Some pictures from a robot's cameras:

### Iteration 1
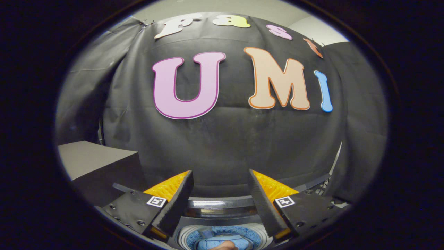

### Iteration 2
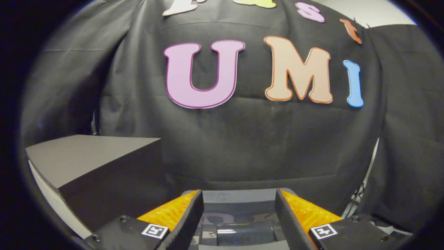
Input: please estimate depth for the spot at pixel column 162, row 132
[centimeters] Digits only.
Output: 53.1
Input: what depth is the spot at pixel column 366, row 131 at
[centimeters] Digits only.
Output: 51.1
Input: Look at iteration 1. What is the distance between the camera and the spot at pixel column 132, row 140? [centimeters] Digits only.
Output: 36.6
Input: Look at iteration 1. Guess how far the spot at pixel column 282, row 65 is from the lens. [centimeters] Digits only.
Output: 35.8
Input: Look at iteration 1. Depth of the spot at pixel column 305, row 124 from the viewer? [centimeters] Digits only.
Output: 39.6
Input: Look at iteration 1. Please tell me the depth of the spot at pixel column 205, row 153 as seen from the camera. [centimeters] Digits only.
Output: 38.6
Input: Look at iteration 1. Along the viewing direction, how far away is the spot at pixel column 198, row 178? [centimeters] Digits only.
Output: 39.6
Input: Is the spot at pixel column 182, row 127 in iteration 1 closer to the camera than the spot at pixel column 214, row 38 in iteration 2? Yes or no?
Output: yes
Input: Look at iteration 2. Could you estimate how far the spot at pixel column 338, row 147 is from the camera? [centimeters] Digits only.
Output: 51.7
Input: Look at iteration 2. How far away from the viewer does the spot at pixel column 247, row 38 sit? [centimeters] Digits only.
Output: 47.5
